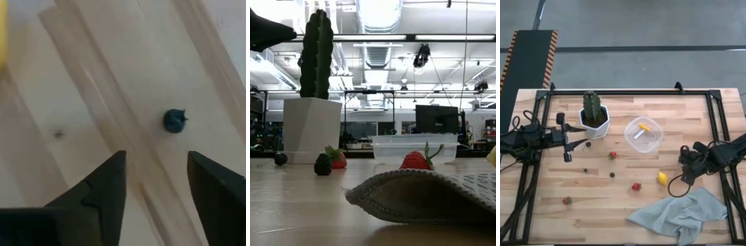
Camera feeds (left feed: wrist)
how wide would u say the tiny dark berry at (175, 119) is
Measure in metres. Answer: 0.015 metres
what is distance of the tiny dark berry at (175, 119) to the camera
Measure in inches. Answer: 5.8 inches
